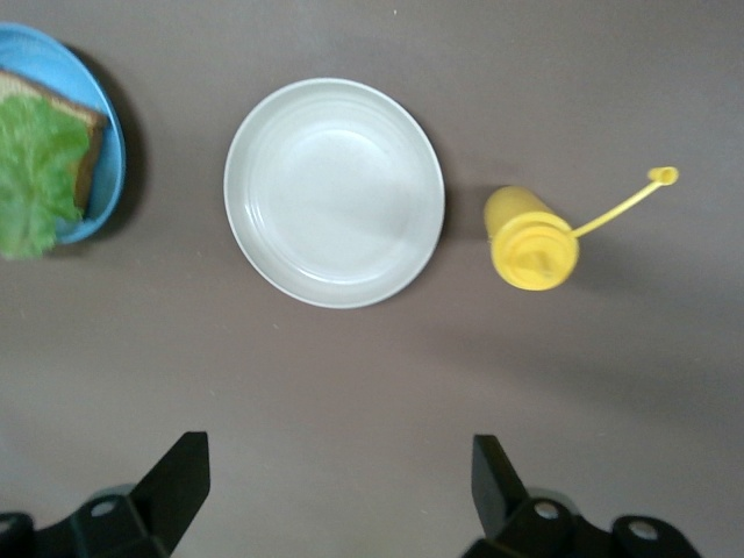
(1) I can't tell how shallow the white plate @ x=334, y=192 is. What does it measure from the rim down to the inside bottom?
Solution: approximately 17mm
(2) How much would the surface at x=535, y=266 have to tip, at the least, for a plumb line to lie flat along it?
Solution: approximately 79°
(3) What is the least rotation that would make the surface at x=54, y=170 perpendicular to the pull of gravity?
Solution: approximately 27°
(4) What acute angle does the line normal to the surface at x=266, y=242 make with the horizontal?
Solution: approximately 71°
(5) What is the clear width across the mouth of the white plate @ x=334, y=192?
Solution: approximately 190mm
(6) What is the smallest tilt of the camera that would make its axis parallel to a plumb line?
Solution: approximately 22°
